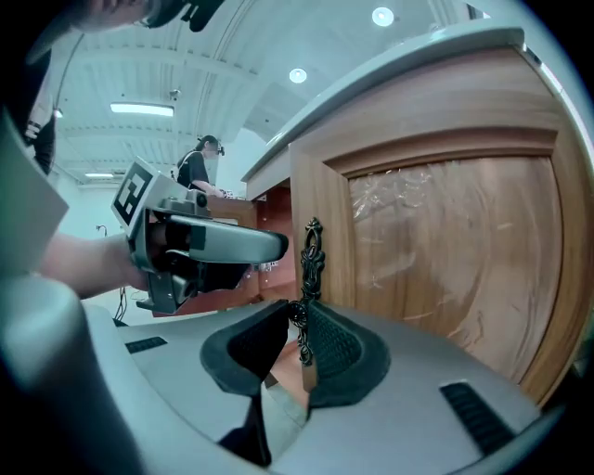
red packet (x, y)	not in frame
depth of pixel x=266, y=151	27 centimeters
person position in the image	x=196, y=166
